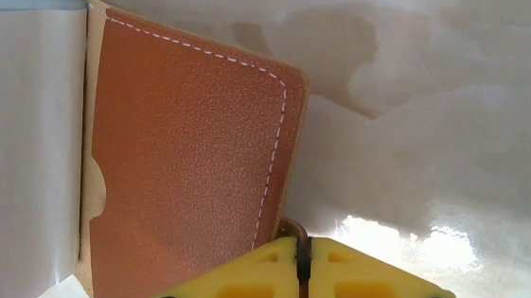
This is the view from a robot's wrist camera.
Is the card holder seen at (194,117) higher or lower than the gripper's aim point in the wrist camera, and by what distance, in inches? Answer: 1.2 up
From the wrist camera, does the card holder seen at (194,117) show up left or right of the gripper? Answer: left
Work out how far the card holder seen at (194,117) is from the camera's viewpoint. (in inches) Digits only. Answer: 3.7
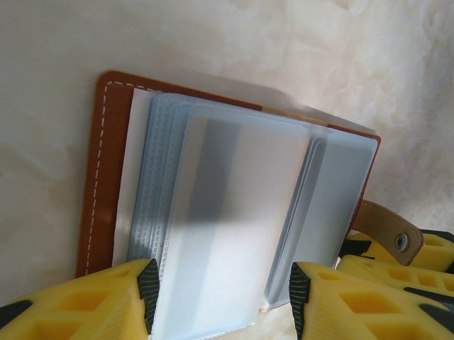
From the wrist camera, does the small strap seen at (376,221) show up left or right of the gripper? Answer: right
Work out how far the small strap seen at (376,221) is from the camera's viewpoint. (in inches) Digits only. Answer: 6.5
